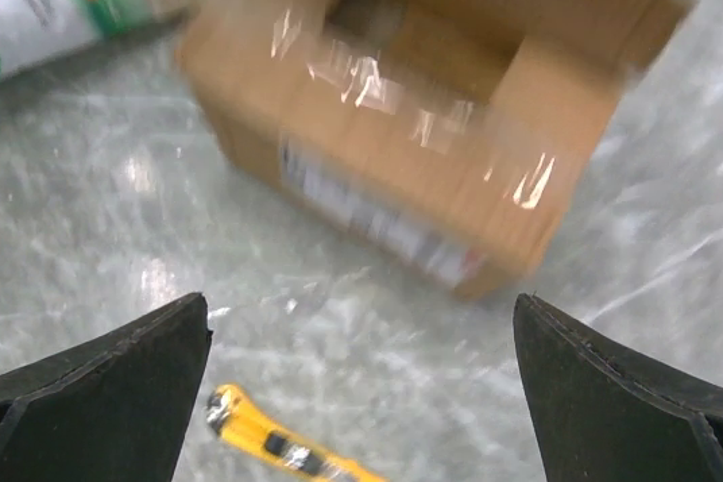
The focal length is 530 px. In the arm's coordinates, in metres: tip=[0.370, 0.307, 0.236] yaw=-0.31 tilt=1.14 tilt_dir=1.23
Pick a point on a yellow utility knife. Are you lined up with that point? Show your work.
Yellow utility knife: pixel (235, 419)
Spot straight below the gripper: (354, 353)
Gap right in the image ≈ -0.077 m
Gap up in the image ≈ -0.042 m
Image right, in the arm's axes = (cos(yaw), sin(yaw)) = (cos(-0.31), sin(-0.31)) = (0.952, -0.305)
Image up, in the arm's axes = (-sin(yaw), cos(yaw)) = (0.305, 0.952)
Move = gap right · image right + gap up · image up = -0.077 · (0.952, -0.305) + (-0.042) · (0.305, 0.952) = (-0.086, -0.016) m
New position = tip + move = (0.370, 0.307) + (-0.086, -0.016) = (0.284, 0.291) m
Length of the move = √((-0.086)² + (-0.016)²) = 0.087 m
Lined up (within 0.02 m)? 0.087 ≥ 0.02, so no
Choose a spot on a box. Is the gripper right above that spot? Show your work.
Box: pixel (463, 159)
Spot straight below the gripper: (354, 353)
Gap right in the image ≈ 0.050 m
Gap up in the image ≈ 0.081 m
Image right, in the arm's axes = (cos(yaw), sin(yaw)) = (cos(-0.31), sin(-0.31)) = (0.952, -0.305)
Image up, in the arm's axes = (-sin(yaw), cos(yaw)) = (0.305, 0.952)
Move = gap right · image right + gap up · image up = 0.050 · (0.952, -0.305) + 0.081 · (0.305, 0.952) = (0.072, 0.062) m
New position = tip + move = (0.370, 0.307) + (0.072, 0.062) = (0.442, 0.369) m
Length of the move = √(0.072² + 0.062²) = 0.095 m
Lined up (within 0.02 m)? 0.095 ≥ 0.02, so no
